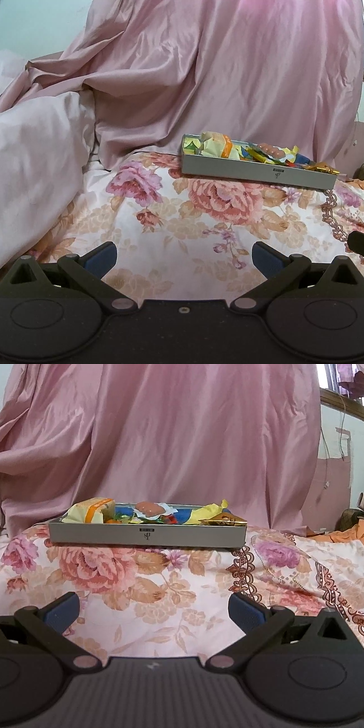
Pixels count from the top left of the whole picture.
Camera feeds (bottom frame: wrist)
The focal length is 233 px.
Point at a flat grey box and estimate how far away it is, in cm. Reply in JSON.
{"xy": [147, 535], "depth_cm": 37.6}
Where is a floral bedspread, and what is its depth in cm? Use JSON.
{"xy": [152, 571], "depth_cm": 38.9}
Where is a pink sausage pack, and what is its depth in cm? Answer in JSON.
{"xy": [149, 509], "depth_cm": 39.4}
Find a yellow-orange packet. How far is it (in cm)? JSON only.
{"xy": [89, 510], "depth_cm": 39.5}
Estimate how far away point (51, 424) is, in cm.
56.4
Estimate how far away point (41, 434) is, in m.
0.555
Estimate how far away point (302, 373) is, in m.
0.498
